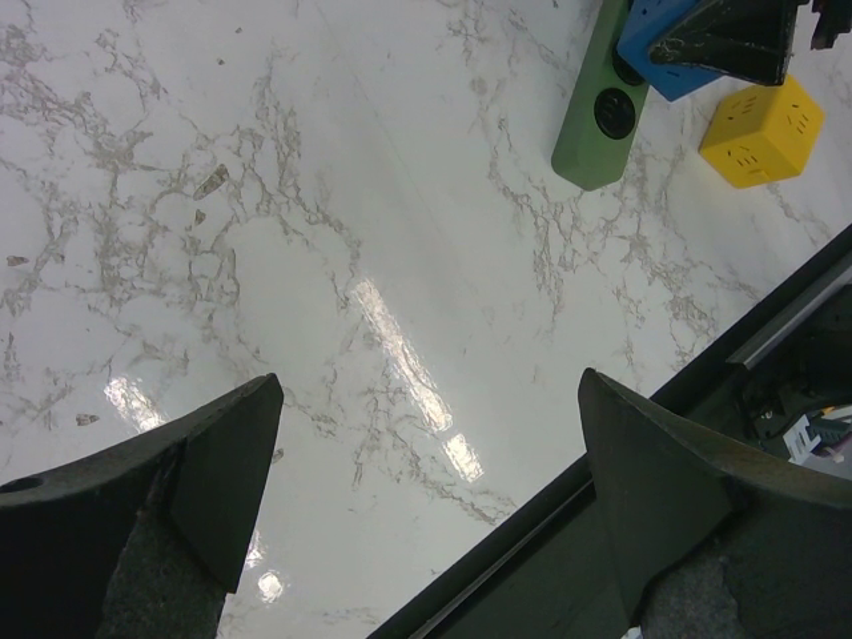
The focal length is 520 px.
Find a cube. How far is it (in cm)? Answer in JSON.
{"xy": [762, 136], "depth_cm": 40.0}
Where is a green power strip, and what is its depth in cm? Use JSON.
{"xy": [607, 99], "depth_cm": 37.4}
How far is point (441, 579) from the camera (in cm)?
36.6
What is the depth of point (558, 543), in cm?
39.8
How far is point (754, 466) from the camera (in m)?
0.081
